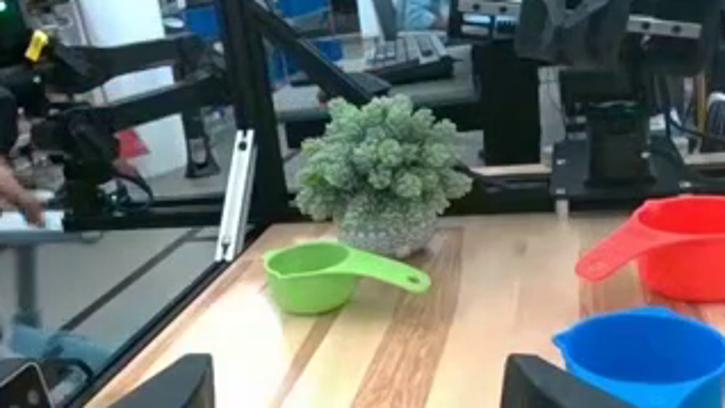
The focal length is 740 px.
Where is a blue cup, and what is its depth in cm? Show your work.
Position in the image: (644, 352)
Edges: (581, 321), (724, 392)
Size in the image = √((724 - 581)² + (392 - 321)²) = 160 px
Actual size ≈ 7.7 cm
Distance from the camera = focal length × actual size / size in the image = 740 × 7.7 / 160 = 35.6 cm
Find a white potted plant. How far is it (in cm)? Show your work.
Position in the image: (381, 176)
Edges: (324, 135), (440, 210)
Size in the image = √((440 - 324)² + (210 - 135)²) = 138 px
Actual size ≈ 12.1 cm
Distance from the camera = focal length × actual size / size in the image = 740 × 12.1 / 138 = 64.9 cm
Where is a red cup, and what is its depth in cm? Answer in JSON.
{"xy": [701, 249], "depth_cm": 48.5}
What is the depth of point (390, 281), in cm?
55.5
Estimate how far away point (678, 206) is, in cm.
54.6
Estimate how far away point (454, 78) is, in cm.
145.9
